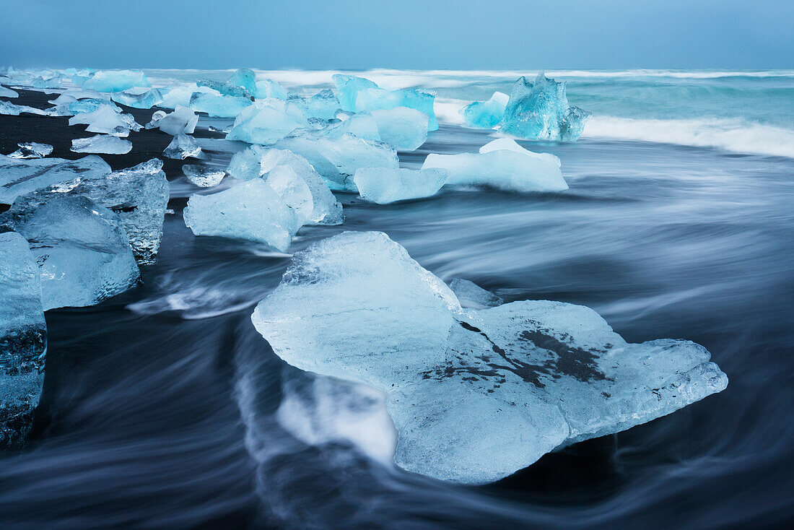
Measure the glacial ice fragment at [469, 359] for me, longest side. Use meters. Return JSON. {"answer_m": 1.35}
